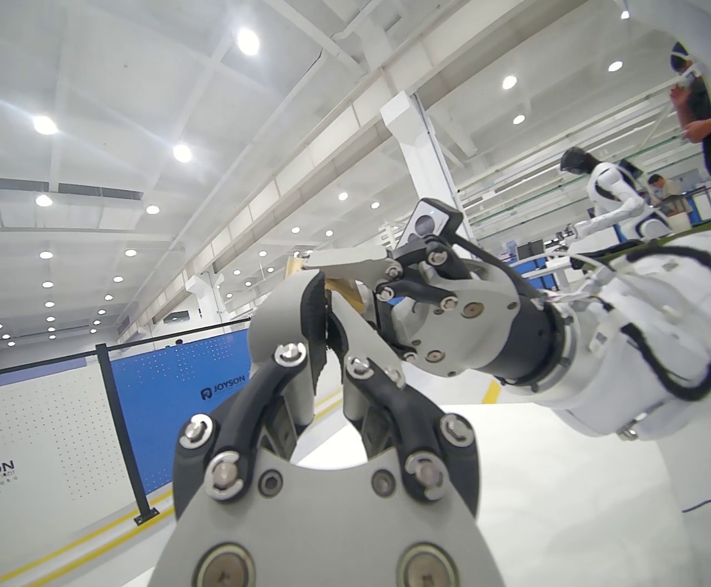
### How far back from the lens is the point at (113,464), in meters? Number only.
1.562

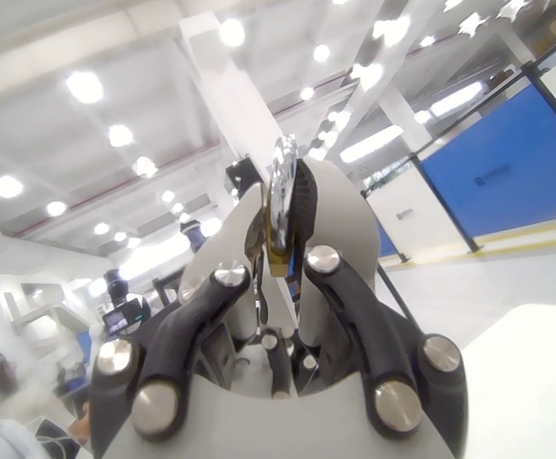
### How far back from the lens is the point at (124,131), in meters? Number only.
5.726

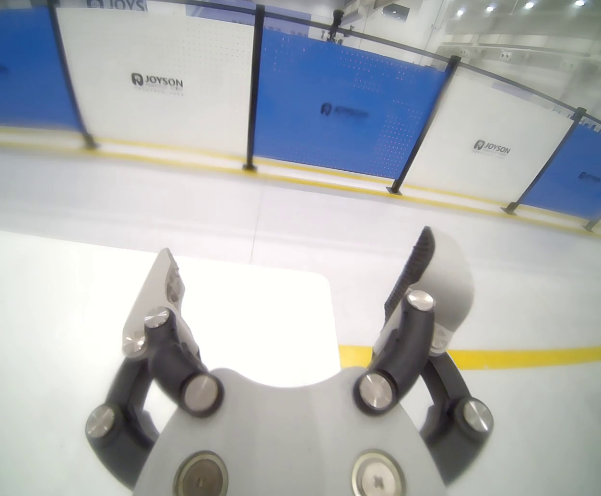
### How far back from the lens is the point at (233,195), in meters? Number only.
1.743

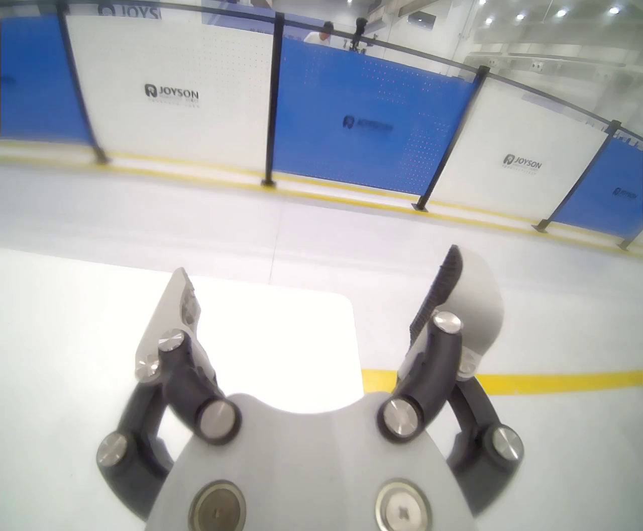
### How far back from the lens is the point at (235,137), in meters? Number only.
1.923

